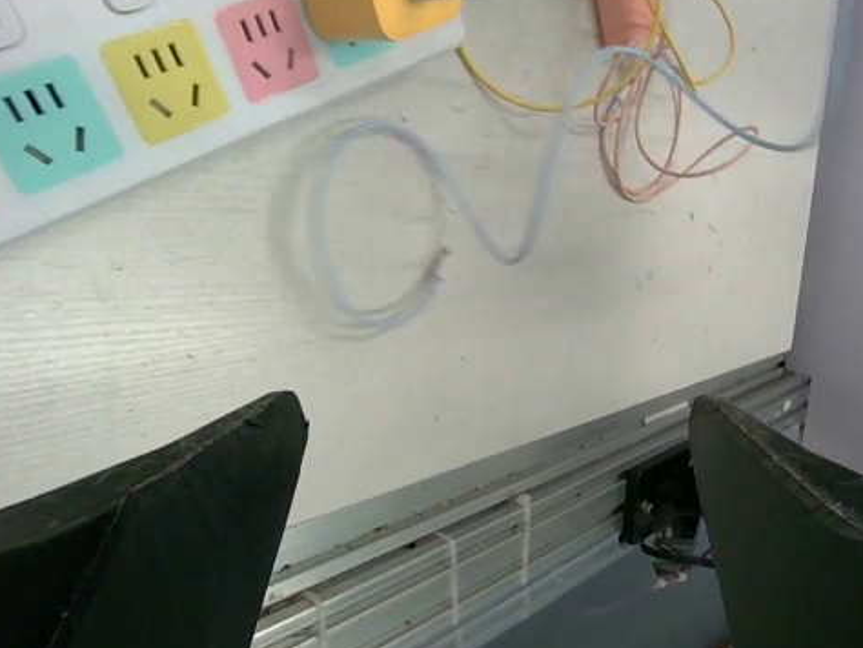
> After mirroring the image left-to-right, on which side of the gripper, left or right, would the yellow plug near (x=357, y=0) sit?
right
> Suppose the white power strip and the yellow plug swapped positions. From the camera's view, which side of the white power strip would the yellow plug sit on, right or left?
left
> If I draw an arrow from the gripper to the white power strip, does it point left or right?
left
